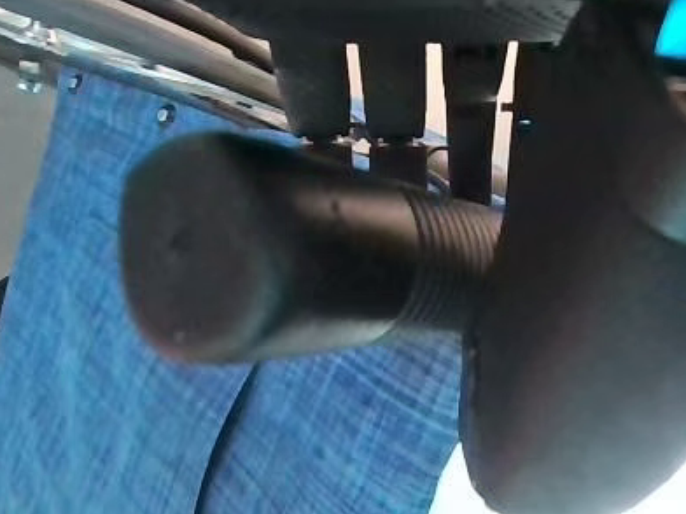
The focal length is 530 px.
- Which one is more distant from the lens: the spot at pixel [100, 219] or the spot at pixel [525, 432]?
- The spot at pixel [100, 219].
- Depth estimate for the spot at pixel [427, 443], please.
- Around 21.3 centimeters.
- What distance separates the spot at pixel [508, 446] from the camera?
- Around 6.6 centimeters.
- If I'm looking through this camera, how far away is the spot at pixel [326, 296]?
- Around 7.3 centimeters.
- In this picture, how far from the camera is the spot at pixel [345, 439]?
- Around 23.3 centimeters.
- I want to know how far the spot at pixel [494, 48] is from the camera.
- Around 12.2 centimeters.
